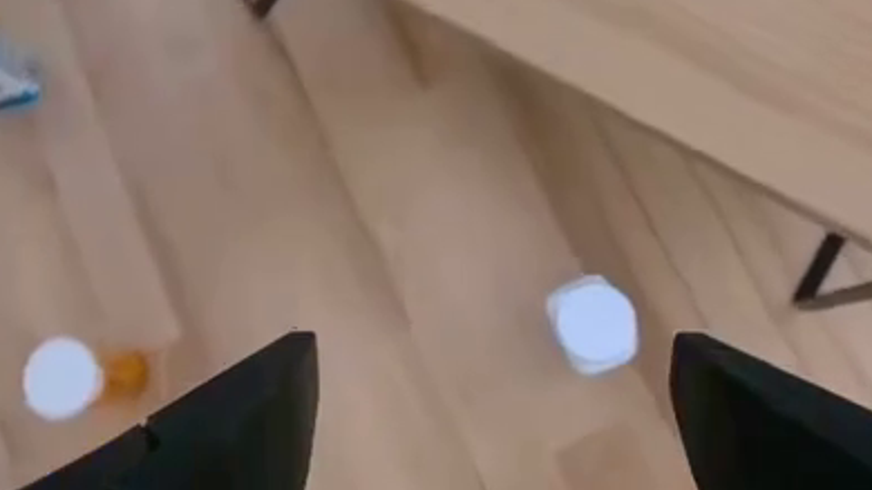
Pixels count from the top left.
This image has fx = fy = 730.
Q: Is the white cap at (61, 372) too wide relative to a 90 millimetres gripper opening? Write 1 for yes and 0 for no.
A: 0
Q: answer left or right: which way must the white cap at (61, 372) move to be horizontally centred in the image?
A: right
